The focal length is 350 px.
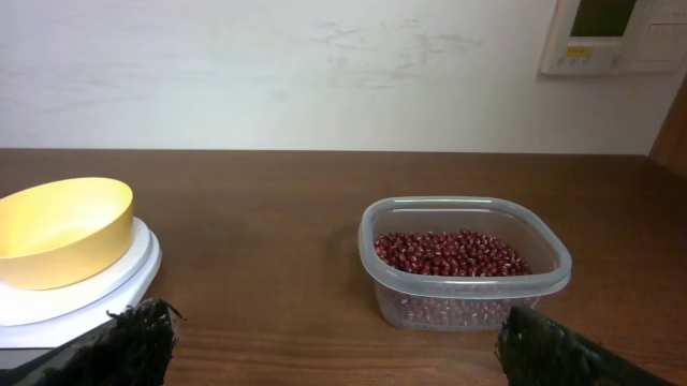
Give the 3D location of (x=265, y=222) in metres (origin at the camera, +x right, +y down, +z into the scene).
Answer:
(-0.092, 0.037, 0.428)

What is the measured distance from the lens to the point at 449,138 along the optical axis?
0.619 m

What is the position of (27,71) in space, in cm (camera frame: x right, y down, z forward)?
(-50.5, -19.5, 55.7)

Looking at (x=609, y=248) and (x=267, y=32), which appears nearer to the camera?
(x=609, y=248)

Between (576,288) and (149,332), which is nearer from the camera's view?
(149,332)

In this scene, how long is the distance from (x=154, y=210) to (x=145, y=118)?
0.764ft

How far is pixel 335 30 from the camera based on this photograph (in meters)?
0.531

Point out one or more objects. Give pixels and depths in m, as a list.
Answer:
- wall panel [607,31]: 0.519 m

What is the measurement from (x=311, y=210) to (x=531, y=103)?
423mm

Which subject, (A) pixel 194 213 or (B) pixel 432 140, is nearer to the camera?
(A) pixel 194 213

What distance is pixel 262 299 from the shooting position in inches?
12.64

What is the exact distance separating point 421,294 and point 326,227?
0.194 m

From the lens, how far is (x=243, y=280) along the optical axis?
34.3 cm

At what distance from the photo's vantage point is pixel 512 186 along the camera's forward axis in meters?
0.521

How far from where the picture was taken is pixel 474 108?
59.2 centimetres

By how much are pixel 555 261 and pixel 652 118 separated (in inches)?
20.85

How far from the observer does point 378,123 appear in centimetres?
60.6

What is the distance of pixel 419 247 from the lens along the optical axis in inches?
12.58
